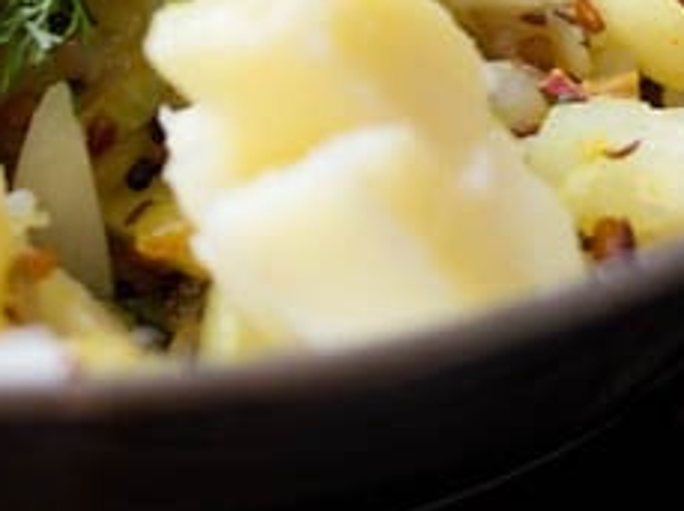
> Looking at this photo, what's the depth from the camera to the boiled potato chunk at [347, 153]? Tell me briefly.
Maybe 13.3 inches.
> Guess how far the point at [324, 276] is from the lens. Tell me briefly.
The camera is 13.2 inches from the point at [324, 276].
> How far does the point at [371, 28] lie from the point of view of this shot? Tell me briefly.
Looks like 13.7 inches.
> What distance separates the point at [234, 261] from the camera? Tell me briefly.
Close to 13.4 inches.
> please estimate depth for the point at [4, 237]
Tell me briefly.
It's about 13.8 inches away.
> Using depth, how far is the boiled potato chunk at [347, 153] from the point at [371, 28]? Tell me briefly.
My estimate is 0.6 inches.
